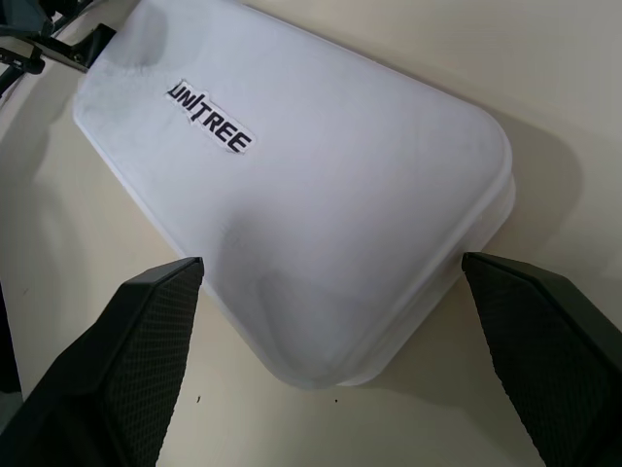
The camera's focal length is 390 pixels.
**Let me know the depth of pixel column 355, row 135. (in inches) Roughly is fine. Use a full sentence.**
The depth of pixel column 355, row 135 is 4 inches.

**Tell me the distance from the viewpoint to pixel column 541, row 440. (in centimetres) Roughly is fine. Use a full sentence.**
In camera coordinates, pixel column 541, row 440 has a depth of 7 centimetres.

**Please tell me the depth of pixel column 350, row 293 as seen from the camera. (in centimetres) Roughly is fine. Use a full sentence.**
The estimated depth of pixel column 350, row 293 from the camera is 9 centimetres.

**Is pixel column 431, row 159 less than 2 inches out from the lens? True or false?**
false

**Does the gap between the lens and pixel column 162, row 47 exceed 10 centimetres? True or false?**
true

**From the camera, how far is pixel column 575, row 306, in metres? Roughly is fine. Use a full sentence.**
The z-distance from the camera to pixel column 575, row 306 is 0.07 metres.

